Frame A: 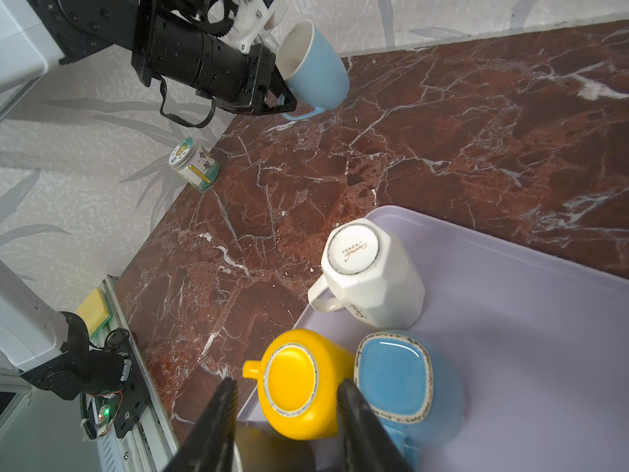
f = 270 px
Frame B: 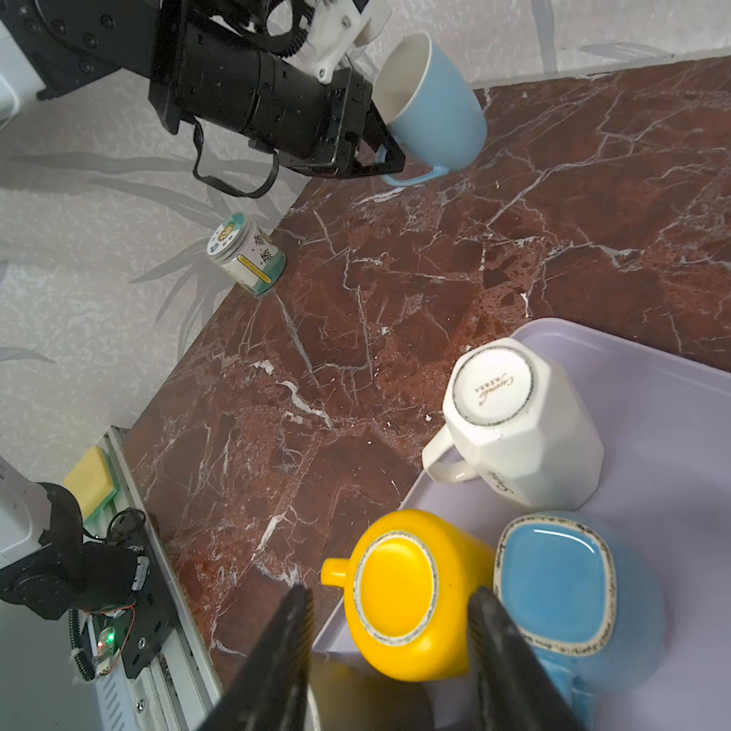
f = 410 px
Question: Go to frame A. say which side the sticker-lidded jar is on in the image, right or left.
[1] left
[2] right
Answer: 1

